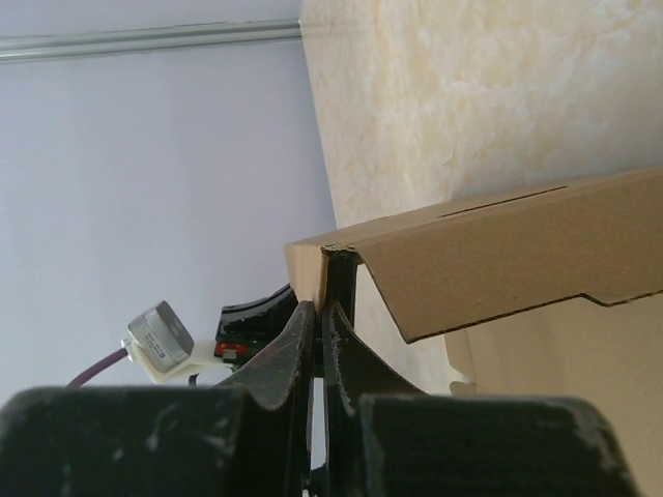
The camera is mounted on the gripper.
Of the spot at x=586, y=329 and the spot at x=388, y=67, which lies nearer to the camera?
I'd say the spot at x=586, y=329.
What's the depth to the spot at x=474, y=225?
About 5.0 inches from the camera.
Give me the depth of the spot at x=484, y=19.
Around 10.2 inches.
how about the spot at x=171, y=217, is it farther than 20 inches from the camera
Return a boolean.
True
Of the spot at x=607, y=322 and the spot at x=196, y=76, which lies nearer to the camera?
It looks like the spot at x=607, y=322 is nearer.
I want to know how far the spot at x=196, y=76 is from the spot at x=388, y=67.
About 20.1 inches, straight-line.
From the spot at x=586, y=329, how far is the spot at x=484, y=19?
The distance is about 7.9 inches.
